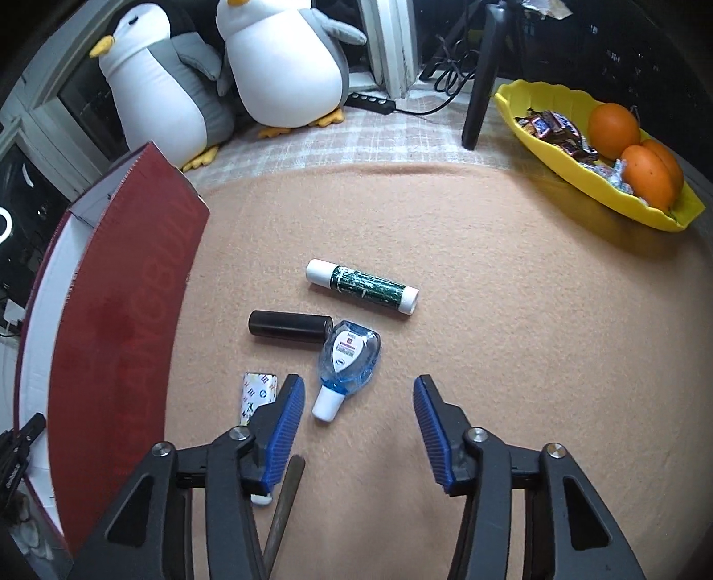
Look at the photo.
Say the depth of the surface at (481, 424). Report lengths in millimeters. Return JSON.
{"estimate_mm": 133}
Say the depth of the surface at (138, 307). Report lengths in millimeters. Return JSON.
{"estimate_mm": 150}
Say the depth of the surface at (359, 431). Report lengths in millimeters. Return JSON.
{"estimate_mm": 143}
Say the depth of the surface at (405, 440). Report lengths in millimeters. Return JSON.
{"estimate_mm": 137}
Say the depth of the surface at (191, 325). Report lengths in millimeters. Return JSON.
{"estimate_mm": 188}
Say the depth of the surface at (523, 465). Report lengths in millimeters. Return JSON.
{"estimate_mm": 62}
